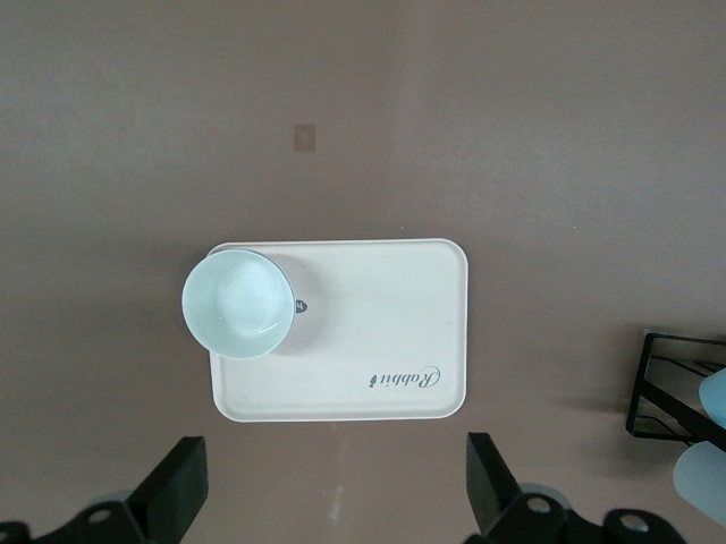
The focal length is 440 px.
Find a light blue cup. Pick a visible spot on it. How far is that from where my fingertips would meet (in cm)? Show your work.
Where the fingertips would meet: pixel (338, 443), depth ≈ 16.4 cm
Light blue cup: pixel (238, 297), depth ≈ 50.4 cm
Forward = object depth − fingertip depth = 50.4 − 16.4 = 34.0 cm
Right of the fingertips ≈ -13.6 cm
Down from the fingertips ≈ -3.9 cm
Distance = √(forward² + right² + down²) = √(34.0² + (-13.6)² + (-3.9)²) = 36.8 cm
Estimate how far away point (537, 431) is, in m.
0.547
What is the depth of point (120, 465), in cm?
55.6
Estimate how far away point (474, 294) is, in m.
0.520
